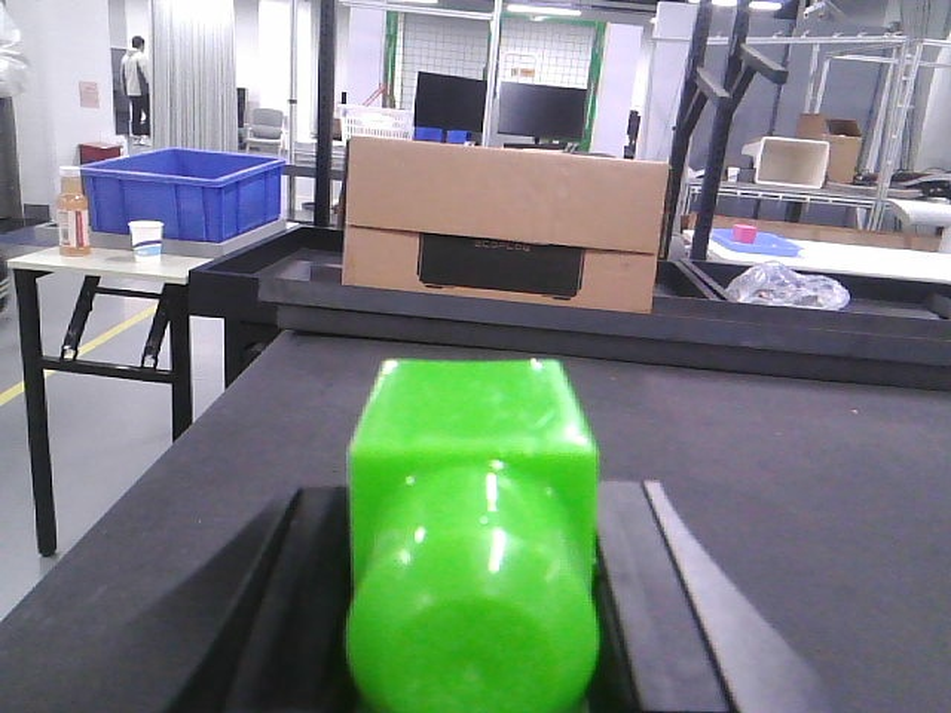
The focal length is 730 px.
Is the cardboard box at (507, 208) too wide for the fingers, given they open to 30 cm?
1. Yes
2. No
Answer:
2.
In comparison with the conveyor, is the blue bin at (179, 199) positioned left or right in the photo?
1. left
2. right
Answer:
1.
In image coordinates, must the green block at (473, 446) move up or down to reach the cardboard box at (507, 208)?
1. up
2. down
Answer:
1.
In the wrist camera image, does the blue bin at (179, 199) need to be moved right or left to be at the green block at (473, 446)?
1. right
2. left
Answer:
1.
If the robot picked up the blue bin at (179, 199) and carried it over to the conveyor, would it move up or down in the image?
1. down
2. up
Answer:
1.
